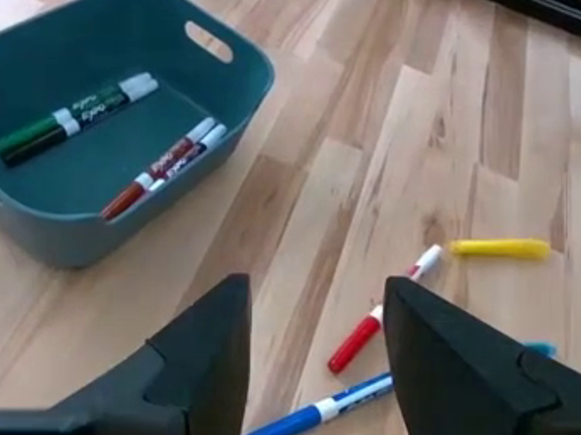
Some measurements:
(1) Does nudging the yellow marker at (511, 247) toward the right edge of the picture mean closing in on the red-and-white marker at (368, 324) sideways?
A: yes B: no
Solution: B
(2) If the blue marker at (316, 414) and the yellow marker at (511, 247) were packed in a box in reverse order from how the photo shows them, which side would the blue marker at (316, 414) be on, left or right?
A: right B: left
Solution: A
